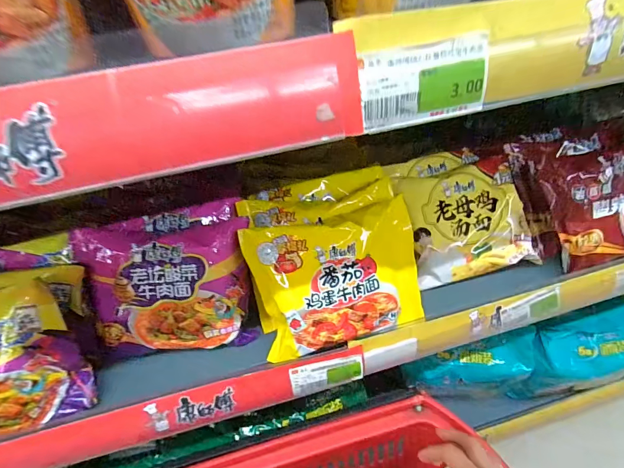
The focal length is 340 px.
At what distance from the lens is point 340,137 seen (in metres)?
0.183

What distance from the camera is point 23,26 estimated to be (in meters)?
0.144

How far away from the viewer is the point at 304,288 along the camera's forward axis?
1.105 feet

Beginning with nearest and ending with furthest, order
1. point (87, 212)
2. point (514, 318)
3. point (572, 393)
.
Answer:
point (87, 212)
point (514, 318)
point (572, 393)

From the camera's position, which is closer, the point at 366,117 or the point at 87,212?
the point at 366,117

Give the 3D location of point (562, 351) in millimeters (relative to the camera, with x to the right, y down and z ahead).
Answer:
(368, 173, 493)

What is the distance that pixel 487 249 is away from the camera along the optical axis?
1.315ft

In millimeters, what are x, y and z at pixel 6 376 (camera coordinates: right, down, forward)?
(-269, 126, 297)

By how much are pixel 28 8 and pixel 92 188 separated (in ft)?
0.256

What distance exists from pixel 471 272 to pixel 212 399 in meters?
0.326

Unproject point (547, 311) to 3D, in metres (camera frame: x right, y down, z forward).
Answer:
(0.288, 0.095, 0.411)

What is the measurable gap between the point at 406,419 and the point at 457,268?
21.7 centimetres

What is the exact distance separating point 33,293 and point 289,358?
24.0cm

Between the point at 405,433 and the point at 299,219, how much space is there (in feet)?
1.126

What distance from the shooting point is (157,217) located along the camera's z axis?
37.5 centimetres

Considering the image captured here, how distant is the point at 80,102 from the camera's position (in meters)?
0.152

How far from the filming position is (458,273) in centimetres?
40.5

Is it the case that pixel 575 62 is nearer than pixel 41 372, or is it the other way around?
pixel 575 62

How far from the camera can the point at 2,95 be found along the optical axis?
5.77 inches

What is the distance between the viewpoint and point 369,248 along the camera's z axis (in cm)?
34.4

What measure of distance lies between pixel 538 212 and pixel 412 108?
0.346 metres

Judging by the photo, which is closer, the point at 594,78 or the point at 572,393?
the point at 594,78

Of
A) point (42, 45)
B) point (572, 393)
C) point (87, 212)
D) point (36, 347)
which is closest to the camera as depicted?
point (42, 45)
